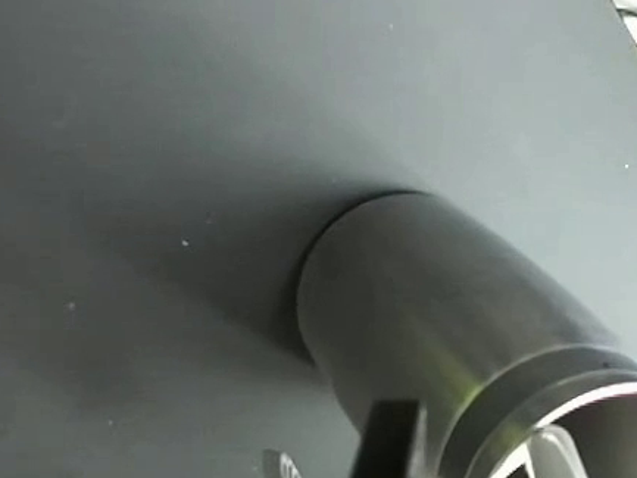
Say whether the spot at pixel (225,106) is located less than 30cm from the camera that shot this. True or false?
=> false
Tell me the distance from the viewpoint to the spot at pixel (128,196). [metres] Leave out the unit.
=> 0.459
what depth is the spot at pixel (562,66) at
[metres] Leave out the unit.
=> 0.479
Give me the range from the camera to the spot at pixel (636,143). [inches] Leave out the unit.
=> 19.4
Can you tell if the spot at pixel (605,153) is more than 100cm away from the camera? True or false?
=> false
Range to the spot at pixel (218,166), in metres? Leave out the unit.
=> 0.462
